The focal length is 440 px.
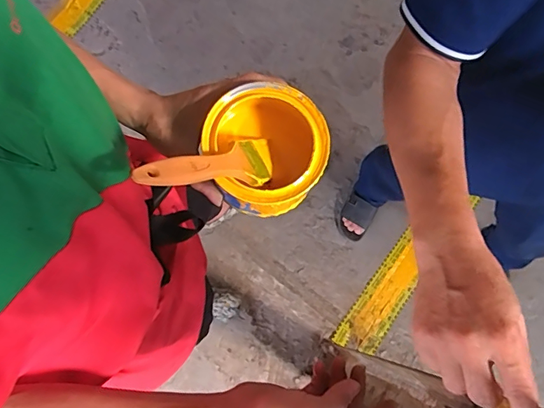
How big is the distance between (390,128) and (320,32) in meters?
1.39

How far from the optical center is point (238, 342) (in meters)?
1.41

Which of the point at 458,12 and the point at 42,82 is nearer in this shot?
the point at 42,82

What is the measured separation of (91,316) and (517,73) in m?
0.52

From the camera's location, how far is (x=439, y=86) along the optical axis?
0.45 metres

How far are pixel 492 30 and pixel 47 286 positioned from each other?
1.434ft

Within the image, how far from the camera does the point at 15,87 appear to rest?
0.26 m

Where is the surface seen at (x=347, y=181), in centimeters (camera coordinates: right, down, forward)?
(26.2, -7.8, 155.8)

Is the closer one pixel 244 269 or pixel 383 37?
pixel 244 269

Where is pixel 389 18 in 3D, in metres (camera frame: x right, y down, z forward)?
(0.458, -0.723, 1.738)

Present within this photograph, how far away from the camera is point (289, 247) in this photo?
1495mm

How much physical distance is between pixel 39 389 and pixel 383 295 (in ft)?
4.09

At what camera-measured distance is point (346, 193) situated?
5.140 ft

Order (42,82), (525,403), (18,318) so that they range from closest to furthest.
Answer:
1. (18,318)
2. (42,82)
3. (525,403)

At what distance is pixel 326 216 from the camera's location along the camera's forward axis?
1.54 m

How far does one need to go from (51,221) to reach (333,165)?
4.471 feet

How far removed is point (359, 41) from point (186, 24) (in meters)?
0.67

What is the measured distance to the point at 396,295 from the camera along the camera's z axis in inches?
58.43

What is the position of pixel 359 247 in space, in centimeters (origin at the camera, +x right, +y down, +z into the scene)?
(30.0, 14.8, 152.5)

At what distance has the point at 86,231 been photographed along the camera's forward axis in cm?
30.0

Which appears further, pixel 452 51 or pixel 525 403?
pixel 452 51

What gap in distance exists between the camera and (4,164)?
0.766ft

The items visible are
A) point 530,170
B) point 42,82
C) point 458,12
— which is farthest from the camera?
point 530,170
